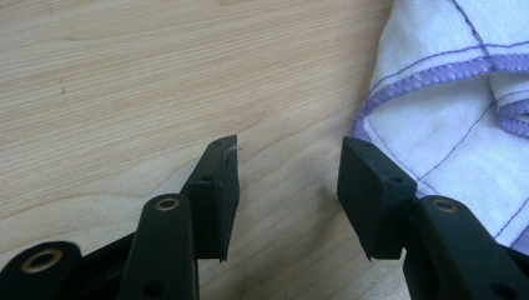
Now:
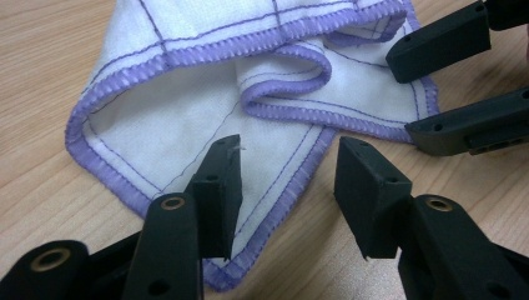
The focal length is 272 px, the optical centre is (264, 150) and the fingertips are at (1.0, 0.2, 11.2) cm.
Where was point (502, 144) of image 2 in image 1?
out of view
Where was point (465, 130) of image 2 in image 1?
out of view
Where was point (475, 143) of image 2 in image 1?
out of view
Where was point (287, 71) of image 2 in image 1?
out of view
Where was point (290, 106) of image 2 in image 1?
out of view
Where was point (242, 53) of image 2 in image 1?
out of view
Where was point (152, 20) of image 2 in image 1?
[471, 24]
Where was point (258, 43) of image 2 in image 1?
out of view
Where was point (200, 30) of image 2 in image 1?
[512, 40]
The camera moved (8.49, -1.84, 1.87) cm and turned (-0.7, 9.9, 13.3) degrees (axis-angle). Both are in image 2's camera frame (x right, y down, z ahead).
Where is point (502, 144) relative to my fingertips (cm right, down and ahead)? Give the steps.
Match in image 1: out of view, so can't triangulate
Estimated depth ≈ 10.0 cm
Right of the camera = (x - centre x) · depth / focal length = (502 - 264) · 10.0 / 272 = 8.8 cm
Down from the camera = (y - centre y) · depth / focal length = (144 - 150) · 10.0 / 272 = -0.2 cm
Offset = (right, down, depth) - fingertips = (8.8, -0.2, 10.0) - (1.0, 0.2, 11.2) = (7.8, -0.4, -1.2) cm
Would the fingertips close on that exact spot? no
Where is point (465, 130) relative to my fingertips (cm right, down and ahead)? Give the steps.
Match in image 1: out of view, so can't triangulate
Estimated depth ≈ 9.9 cm
Right of the camera = (x - centre x) · depth / focal length = (465 - 264) · 9.9 / 272 = 7.3 cm
Down from the camera = (y - centre y) · depth / focal length = (130 - 150) · 9.9 / 272 = -0.7 cm
Offset = (right, down, depth) - fingertips = (7.3, -0.7, 9.9) - (1.0, 0.2, 11.2) = (6.3, -0.9, -1.3) cm
Would the fingertips close on that exact spot? no
